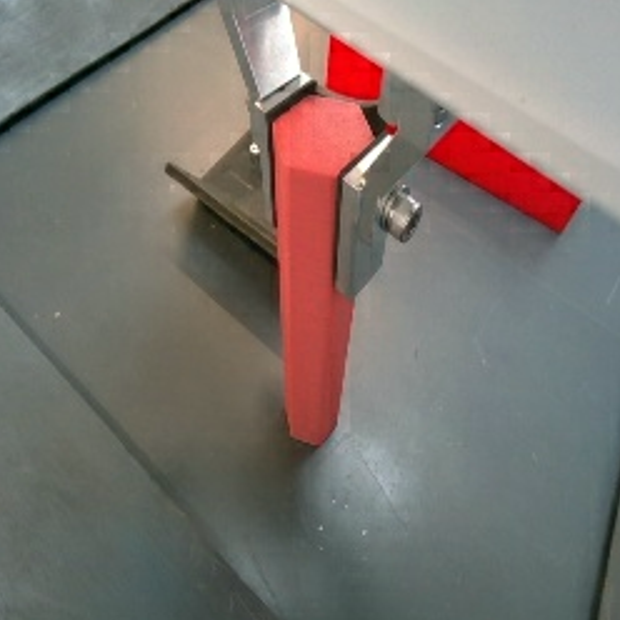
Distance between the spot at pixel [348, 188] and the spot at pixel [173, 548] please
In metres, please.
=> 0.151 m
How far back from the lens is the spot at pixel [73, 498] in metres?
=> 0.175 m
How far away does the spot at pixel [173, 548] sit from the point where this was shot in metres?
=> 0.182 m
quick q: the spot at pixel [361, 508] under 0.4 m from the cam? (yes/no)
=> yes
